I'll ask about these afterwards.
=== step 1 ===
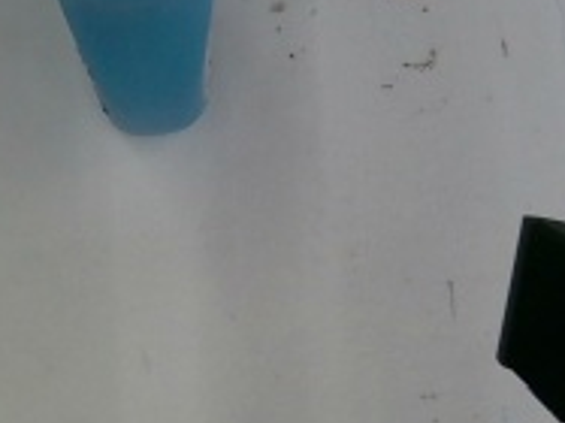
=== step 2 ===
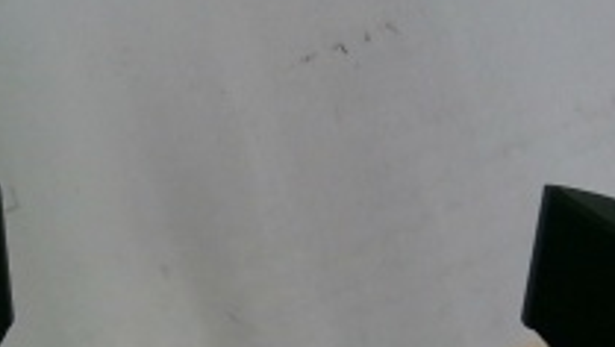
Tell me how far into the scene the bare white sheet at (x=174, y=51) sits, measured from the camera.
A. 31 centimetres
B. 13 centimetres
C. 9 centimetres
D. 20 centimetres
D
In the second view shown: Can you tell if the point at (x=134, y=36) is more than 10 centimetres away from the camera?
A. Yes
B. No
A
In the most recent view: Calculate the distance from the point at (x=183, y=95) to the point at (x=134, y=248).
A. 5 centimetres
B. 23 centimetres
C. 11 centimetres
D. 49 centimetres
A
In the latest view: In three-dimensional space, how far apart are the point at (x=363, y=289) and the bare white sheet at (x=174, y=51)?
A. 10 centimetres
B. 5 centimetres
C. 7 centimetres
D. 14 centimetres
A
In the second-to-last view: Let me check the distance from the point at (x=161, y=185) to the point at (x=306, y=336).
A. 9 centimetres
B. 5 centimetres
A
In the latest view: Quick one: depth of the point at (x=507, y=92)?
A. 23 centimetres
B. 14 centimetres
A
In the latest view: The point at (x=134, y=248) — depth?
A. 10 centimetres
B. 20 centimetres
B
